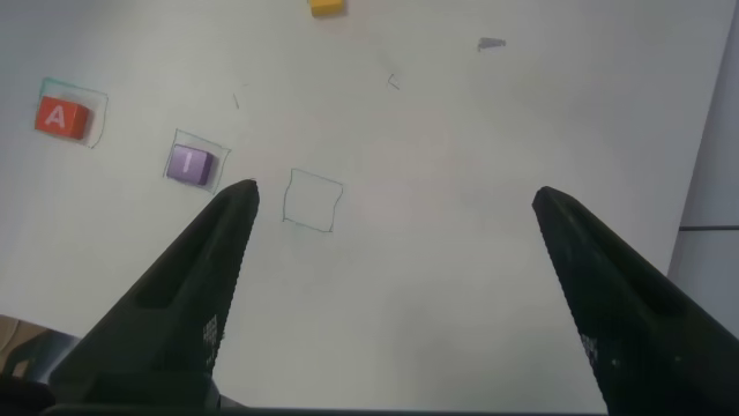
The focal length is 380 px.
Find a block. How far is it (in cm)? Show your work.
Pixel: (62, 114)
Opposite edges: (57, 134), (66, 100)
Size in pixels = √((66 − 57)² + (134 − 100)²) = 35 px
Real size ≈ 3.0 cm
Depth = focal length × real size / size in pixels = 380 × 3.0 / 35 = 32.6 cm
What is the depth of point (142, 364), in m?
0.066
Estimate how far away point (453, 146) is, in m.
0.360
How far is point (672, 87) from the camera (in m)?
0.382
